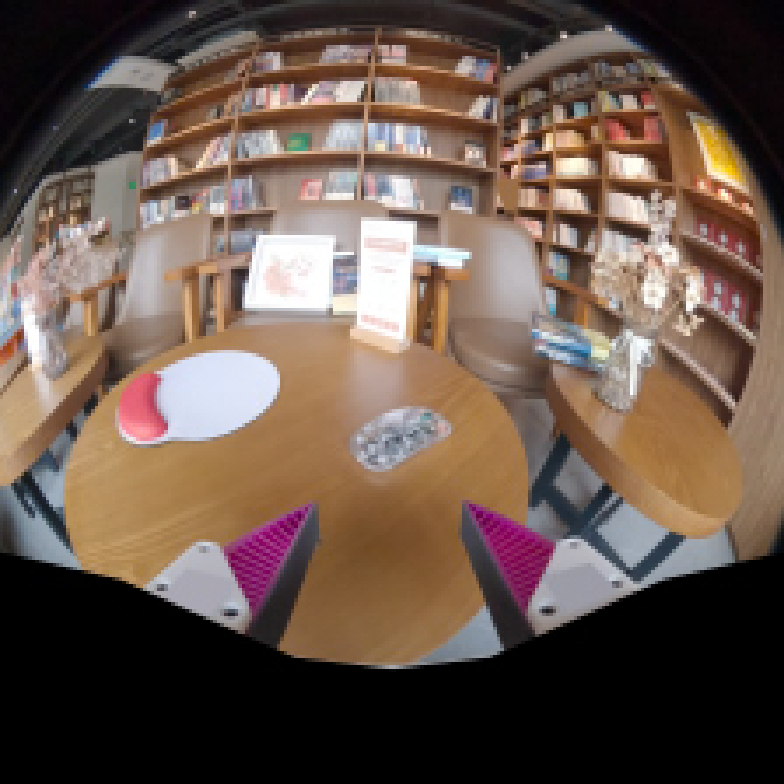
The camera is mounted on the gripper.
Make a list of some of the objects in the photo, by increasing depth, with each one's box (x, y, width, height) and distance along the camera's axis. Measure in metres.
1. white mouse pad: [116, 350, 164, 94], 0.366 m
2. glass vase: [595, 318, 63, 95], 0.406 m
3. white sign stand: [350, 217, 66, 137], 0.479 m
4. book: [532, 315, 80, 49], 0.581 m
5. brown leather chair: [77, 214, 137, 171], 0.895 m
6. white framed picture: [242, 234, 94, 78], 0.973 m
7. brown leather chair: [228, 200, 160, 129], 1.016 m
8. brown leather chair: [438, 210, 112, 189], 1.112 m
9. book: [287, 133, 25, 17], 1.492 m
10. book: [466, 140, 20, 28], 1.549 m
11. book: [298, 178, 24, 22], 1.760 m
12. book: [448, 186, 24, 28], 1.779 m

